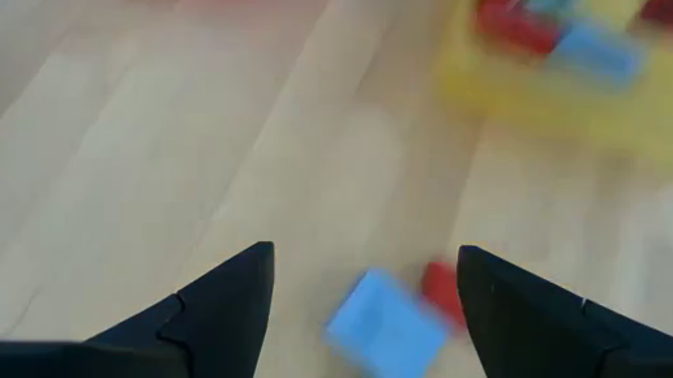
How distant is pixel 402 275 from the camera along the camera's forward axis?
26.8 centimetres

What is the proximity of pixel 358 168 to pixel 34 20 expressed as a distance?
23.3 cm

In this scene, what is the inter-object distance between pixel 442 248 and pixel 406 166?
60 millimetres

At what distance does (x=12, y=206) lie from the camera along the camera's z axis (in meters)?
0.232

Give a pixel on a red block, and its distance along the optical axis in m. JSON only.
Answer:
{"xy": [441, 291], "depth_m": 0.267}

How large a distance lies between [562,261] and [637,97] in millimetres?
168

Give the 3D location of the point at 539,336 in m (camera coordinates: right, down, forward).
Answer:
(0.034, 0.025, 0.072)

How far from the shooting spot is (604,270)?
300 mm

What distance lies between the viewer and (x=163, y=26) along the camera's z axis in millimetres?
284

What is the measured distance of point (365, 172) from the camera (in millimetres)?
284

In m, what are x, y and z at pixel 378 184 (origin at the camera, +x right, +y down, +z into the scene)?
(0.028, -0.003, 0.283)

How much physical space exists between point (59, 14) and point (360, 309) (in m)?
0.270

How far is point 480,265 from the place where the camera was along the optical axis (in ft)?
0.302

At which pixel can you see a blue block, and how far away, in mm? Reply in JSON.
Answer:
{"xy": [385, 331], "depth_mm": 230}

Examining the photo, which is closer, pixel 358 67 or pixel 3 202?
pixel 3 202

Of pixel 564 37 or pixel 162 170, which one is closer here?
pixel 162 170

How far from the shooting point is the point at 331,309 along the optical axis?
0.829 ft

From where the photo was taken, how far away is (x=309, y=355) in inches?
9.55

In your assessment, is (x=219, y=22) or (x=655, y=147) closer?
(x=219, y=22)
